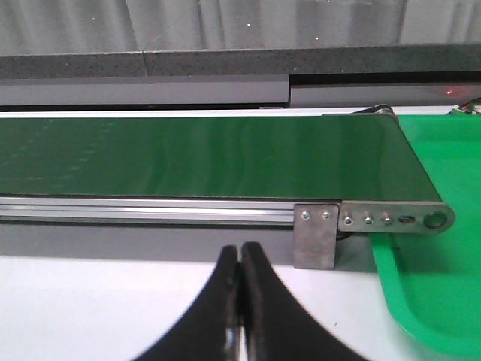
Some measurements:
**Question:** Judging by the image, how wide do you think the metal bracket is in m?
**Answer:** 0.032 m

